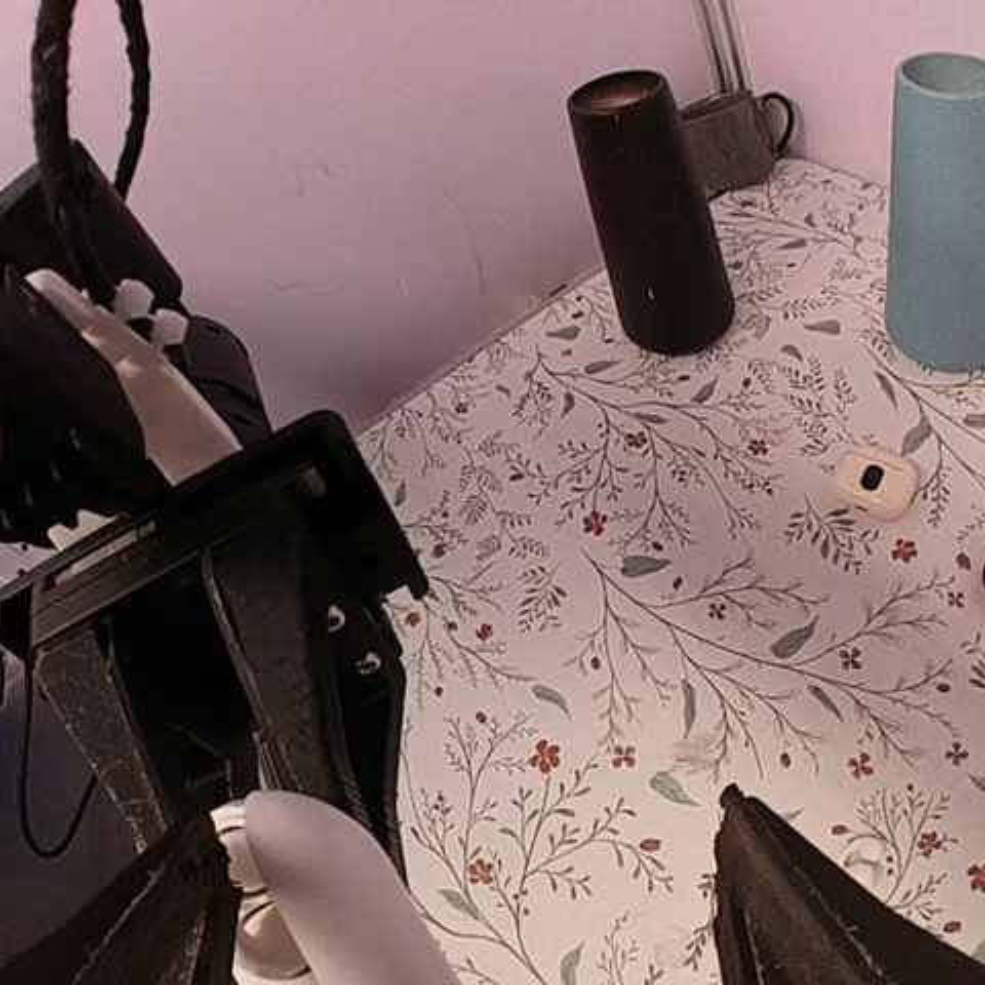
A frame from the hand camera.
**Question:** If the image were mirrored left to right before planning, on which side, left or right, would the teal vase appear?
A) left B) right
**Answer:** A)

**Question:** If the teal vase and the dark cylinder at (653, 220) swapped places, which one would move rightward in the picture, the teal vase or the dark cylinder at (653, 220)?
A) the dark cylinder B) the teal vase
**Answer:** A)

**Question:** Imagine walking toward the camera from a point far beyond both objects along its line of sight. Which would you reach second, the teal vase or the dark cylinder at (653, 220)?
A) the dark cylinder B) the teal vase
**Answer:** B)

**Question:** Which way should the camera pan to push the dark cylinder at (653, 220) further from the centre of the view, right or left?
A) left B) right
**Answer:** A)

